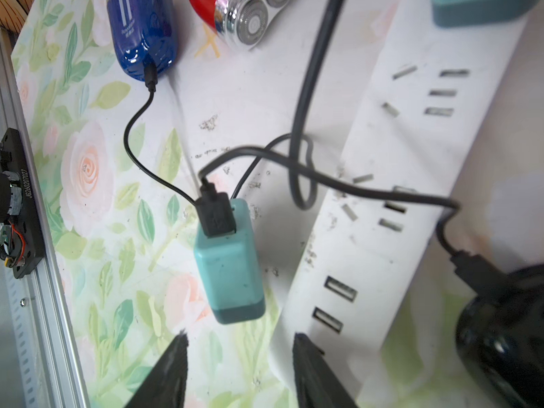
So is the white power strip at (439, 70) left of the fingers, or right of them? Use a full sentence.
Measured against the claw, the white power strip at (439, 70) lies right.
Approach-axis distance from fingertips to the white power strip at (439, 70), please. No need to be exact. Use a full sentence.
In the gripper's forward direction, the gap from the tips to the white power strip at (439, 70) measures 4 centimetres.
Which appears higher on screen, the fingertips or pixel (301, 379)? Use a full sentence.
In the frame, the fingertips appear higher than pixel (301, 379).
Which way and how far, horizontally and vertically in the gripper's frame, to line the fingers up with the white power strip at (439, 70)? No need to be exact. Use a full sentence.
Move the gripper 7 centimetres to the right and 9 centimetres up.
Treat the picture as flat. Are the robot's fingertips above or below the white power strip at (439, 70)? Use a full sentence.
The robot's fingertips appear below the white power strip at (439, 70) in the picture.
